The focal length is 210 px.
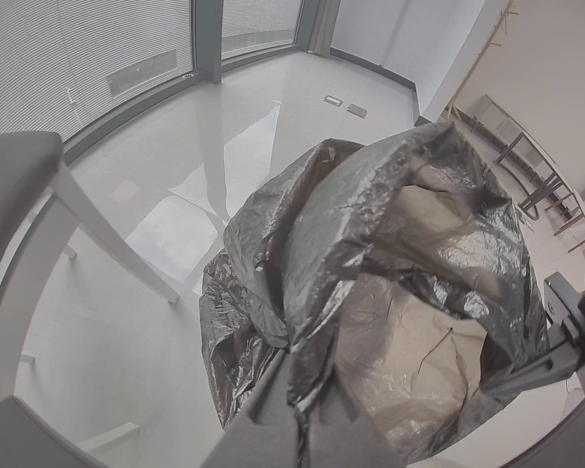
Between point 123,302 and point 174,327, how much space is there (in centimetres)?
15.9

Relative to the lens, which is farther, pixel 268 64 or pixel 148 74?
pixel 268 64

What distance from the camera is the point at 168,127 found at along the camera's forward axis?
81.7 centimetres

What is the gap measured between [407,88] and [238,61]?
6.064 ft

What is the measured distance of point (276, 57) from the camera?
159.3 cm

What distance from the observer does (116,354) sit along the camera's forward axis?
0.37m

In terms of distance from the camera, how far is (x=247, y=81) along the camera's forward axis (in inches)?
46.25

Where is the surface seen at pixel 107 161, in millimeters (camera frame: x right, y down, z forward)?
(-760, -296, 668)

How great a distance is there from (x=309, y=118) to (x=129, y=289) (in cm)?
106.5

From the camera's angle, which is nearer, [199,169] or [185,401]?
[185,401]

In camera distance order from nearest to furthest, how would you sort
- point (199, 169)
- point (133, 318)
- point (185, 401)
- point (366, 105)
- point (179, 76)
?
point (185, 401) < point (133, 318) < point (199, 169) < point (179, 76) < point (366, 105)

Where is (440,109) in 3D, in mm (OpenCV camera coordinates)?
(1037, -880, 1151)

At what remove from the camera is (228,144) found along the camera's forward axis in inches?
31.65

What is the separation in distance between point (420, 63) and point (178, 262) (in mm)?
2855

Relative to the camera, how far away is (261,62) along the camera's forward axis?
144.4 centimetres

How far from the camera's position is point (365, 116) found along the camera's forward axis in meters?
1.17

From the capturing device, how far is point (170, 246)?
21.54 inches

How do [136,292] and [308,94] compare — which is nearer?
[136,292]

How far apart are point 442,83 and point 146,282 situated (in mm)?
1810

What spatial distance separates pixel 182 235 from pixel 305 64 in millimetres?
1892

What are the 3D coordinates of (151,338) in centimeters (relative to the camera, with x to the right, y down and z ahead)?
(-33.4, 24.7, 41.4)

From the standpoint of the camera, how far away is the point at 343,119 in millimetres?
1083

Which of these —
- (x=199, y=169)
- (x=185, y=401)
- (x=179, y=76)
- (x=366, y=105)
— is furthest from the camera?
(x=366, y=105)
